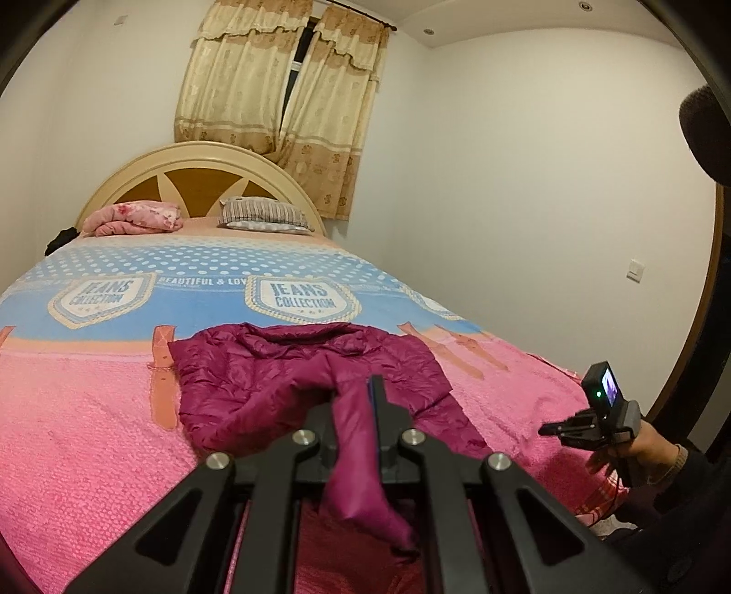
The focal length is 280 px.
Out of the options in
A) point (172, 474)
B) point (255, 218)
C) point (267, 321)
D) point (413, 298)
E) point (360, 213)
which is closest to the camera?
point (172, 474)

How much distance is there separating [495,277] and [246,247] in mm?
1333

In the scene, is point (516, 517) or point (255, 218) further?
point (255, 218)

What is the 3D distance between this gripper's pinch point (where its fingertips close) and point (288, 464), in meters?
0.066

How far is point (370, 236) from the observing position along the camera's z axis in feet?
7.404

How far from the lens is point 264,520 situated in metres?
0.048

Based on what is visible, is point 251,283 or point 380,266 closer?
point 251,283

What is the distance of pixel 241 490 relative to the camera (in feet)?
0.213

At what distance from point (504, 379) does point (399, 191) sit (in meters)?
1.899

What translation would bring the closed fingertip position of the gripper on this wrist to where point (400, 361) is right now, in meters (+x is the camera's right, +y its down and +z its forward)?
(0.080, 0.060, 0.352)

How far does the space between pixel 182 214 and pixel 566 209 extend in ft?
7.223

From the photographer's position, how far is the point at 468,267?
1634 millimetres

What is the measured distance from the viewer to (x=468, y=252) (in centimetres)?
162.5

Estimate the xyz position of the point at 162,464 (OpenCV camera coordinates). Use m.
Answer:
(-0.204, 0.166, 0.206)

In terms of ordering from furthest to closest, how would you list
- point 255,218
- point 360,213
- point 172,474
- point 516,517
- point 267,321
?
point 360,213 → point 255,218 → point 267,321 → point 172,474 → point 516,517

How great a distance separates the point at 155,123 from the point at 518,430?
7.231 ft

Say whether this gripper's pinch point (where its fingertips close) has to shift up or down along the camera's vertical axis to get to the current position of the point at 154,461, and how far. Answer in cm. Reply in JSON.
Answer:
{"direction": "down", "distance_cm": 12.9}

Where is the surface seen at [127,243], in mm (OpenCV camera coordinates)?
(-919, -257, 821)

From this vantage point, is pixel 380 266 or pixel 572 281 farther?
pixel 380 266

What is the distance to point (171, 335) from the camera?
1.386 feet

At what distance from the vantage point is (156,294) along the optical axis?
0.539 metres

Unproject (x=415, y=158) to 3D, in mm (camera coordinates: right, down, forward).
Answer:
(459, -1142, 1887)

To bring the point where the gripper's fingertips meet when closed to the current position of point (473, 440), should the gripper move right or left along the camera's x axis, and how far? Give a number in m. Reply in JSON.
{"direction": "right", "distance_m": 0.167}

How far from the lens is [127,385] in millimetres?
283

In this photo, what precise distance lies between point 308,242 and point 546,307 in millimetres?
1325

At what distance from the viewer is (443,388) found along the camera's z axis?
435mm

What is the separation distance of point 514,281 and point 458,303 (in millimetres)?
439
